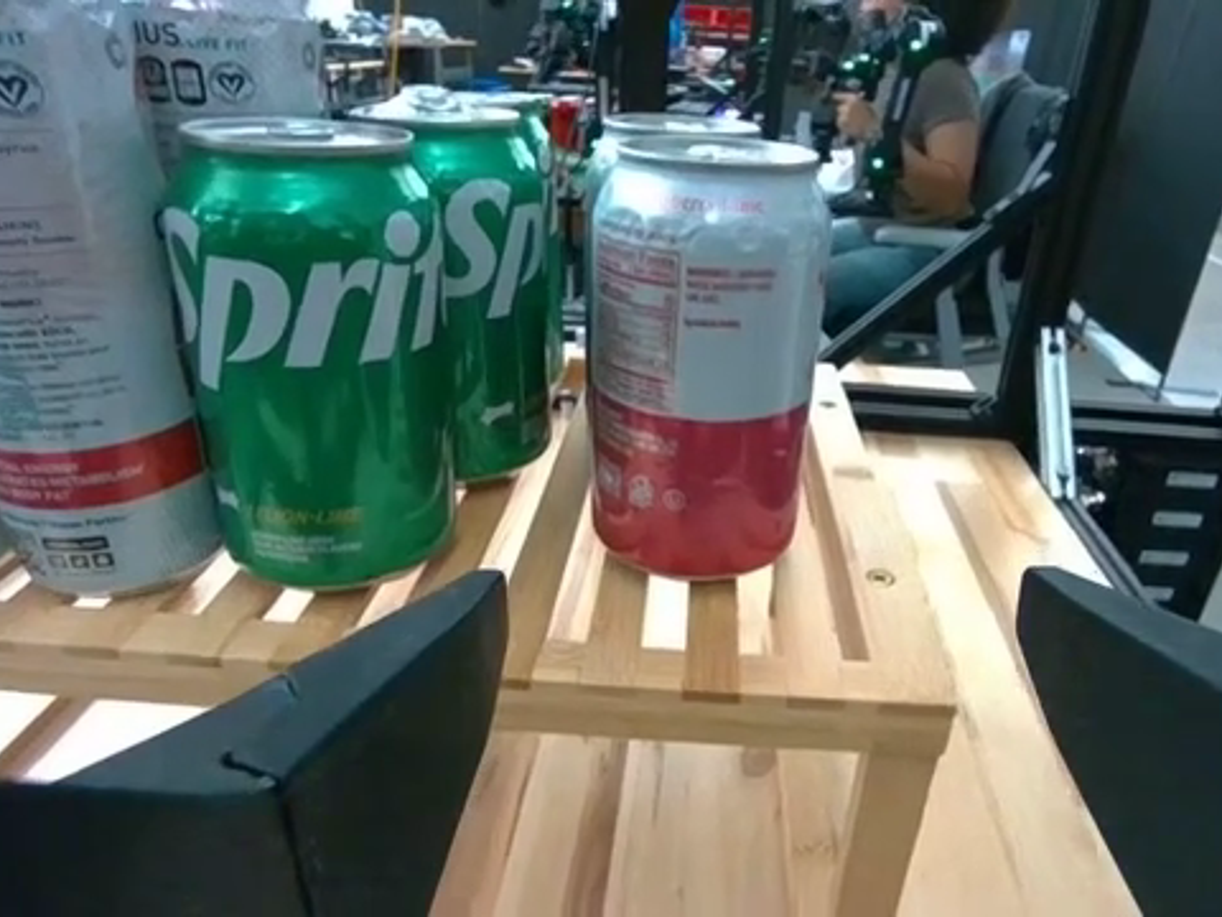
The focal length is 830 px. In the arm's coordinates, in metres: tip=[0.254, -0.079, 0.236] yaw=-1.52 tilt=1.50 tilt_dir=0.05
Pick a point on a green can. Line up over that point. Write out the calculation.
Green can: pixel (301, 217)
Where the gripper would land: below the picture
Offset right in the picture ≈ -0.104 m
Offset up in the picture ≈ 0.102 m
Picture right, in the arm's axes = (cos(yaw), sin(yaw)) = (cos(-1.52), sin(-1.52)) = (0.051, -0.999)
Picture up, in the arm's axes = (-sin(yaw), cos(yaw)) = (0.999, 0.051)
Move = offset right × picture right + offset up × picture up = -0.104 × (0.051, -0.999) + 0.102 × (0.999, 0.051) = (0.097, 0.109) m
Goal = tip + move = (0.254, -0.079) + (0.097, 0.109) = (0.351, 0.030) m
Distance to move = √(0.097² + 0.109²) = 0.146 m
Lined up already (within 0.02 m)? 0.146 ≥ 0.02, so no
